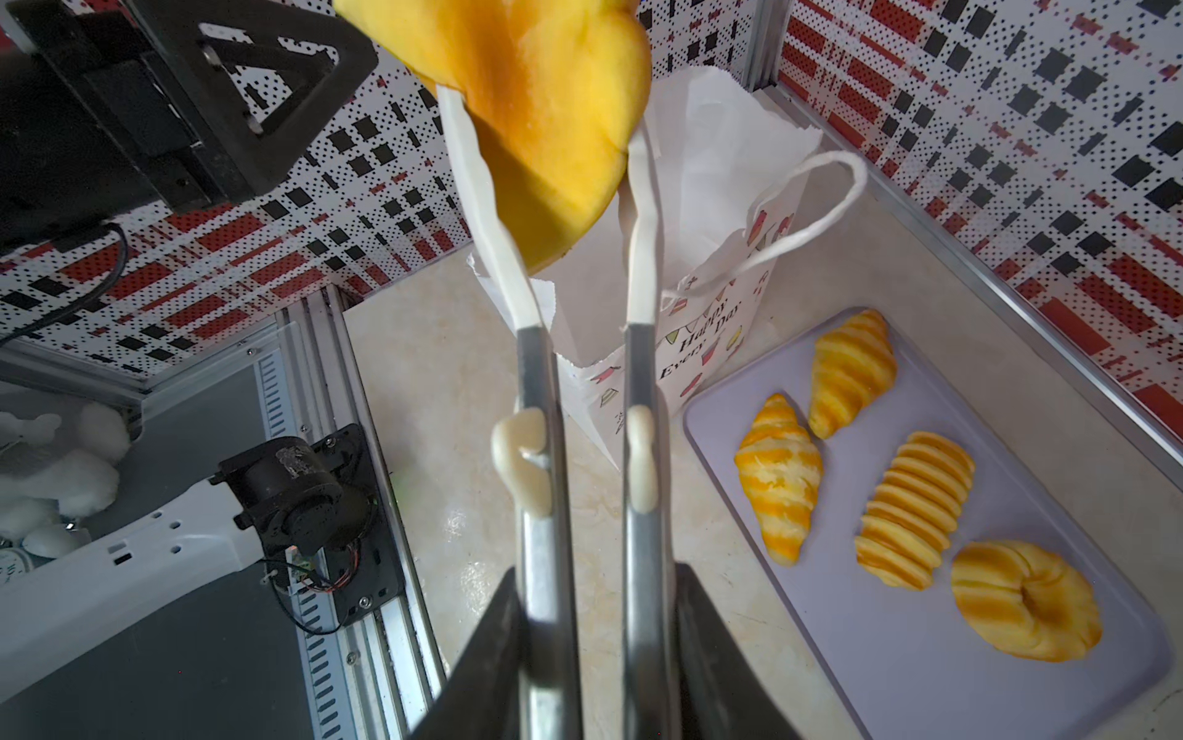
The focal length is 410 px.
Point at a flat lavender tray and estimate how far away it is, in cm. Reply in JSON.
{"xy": [895, 641], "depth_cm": 37.6}
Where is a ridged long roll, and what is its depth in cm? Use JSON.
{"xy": [912, 506], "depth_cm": 38.5}
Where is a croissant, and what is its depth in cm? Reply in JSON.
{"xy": [780, 474], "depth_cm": 39.9}
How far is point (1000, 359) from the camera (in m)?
0.459
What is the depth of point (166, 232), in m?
0.448
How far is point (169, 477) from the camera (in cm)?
52.3
